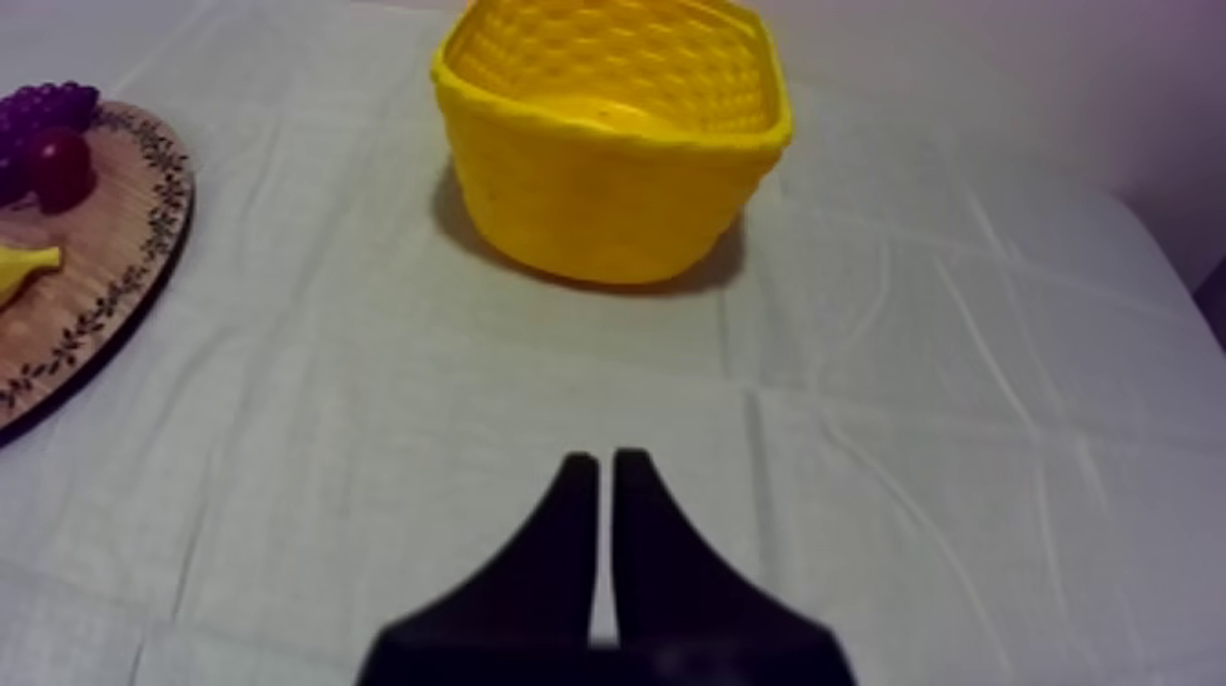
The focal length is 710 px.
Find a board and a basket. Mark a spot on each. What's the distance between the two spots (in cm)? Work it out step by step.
Board: at (103, 274), depth ≈ 29.3 cm
Basket: at (613, 135), depth ≈ 28.8 cm
Offset in the image plane ≈ 27.3 cm
Depth offset = 29.3 − 28.8 = 0.5 cm
Straight-line distance = √(offset in the image plane² + depth offset²) = √(27.3² + 0.5²) = 27.3 cm
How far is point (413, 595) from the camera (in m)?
0.248
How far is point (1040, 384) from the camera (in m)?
0.415
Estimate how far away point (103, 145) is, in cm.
35.5
